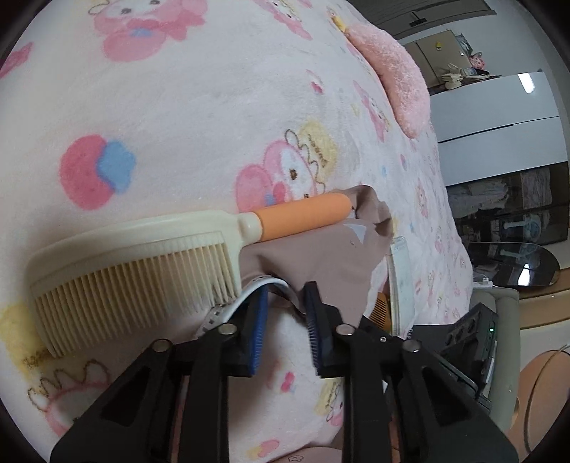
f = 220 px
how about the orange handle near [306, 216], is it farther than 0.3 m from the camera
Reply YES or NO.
NO.
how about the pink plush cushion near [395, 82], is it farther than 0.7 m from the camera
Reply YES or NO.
NO.
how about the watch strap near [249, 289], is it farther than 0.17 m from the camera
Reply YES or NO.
NO.
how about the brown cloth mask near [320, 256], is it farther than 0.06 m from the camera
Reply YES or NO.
YES.
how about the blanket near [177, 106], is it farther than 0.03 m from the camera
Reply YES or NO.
YES.
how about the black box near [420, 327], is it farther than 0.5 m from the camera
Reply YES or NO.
NO.
